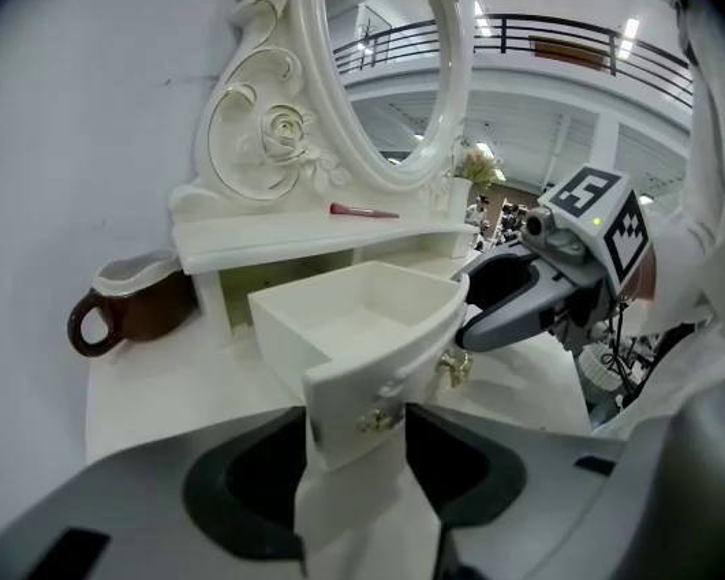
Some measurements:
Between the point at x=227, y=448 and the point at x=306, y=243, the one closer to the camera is the point at x=227, y=448.
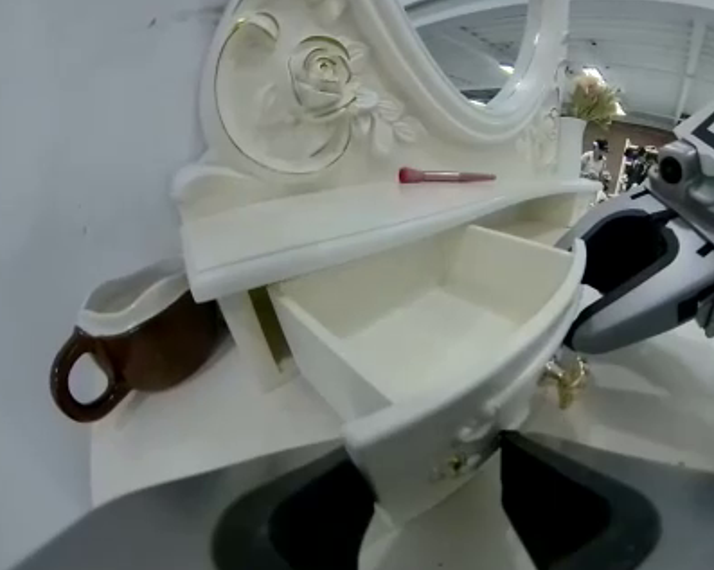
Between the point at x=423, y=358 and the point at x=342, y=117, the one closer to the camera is the point at x=423, y=358.
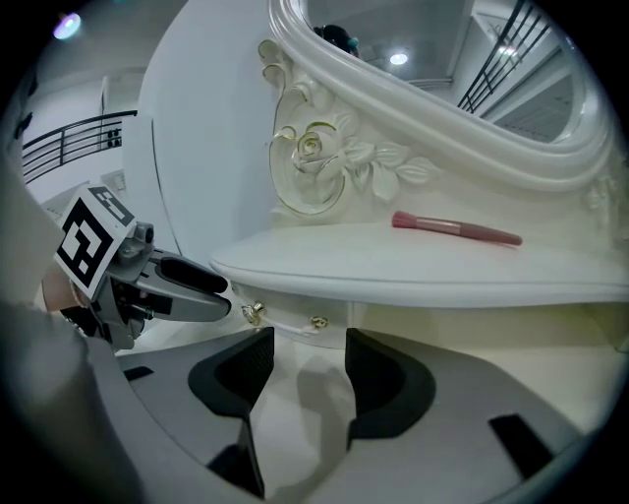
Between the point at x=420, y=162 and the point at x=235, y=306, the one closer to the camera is the point at x=420, y=162.
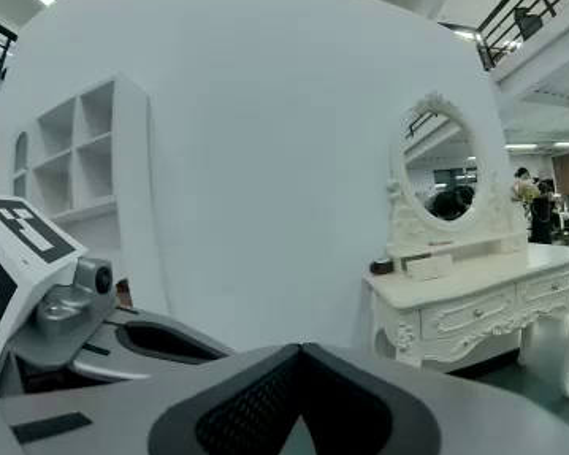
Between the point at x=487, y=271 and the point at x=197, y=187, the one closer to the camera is the point at x=487, y=271.
